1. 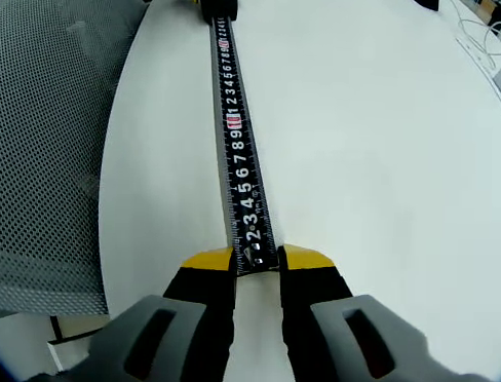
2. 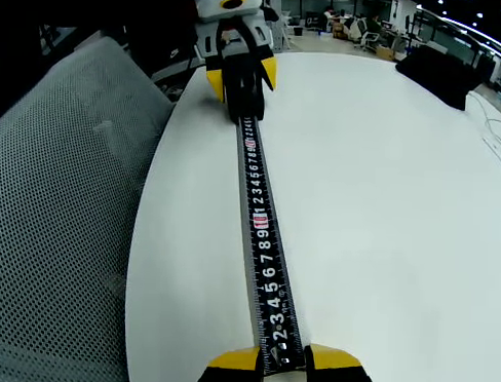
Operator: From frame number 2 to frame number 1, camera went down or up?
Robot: down
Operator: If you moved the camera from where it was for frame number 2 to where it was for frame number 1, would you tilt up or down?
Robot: down
